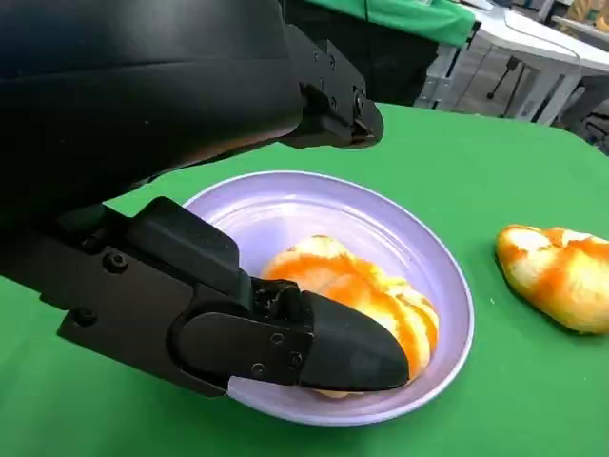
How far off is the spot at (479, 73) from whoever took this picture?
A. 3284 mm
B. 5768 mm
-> A
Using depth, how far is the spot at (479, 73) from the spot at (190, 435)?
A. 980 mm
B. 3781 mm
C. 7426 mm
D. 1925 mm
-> B
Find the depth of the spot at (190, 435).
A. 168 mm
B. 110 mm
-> A
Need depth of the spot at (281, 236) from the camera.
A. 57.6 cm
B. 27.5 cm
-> B
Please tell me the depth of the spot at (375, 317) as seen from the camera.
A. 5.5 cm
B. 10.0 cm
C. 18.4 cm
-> C
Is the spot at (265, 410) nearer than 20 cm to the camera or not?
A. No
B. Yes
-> B
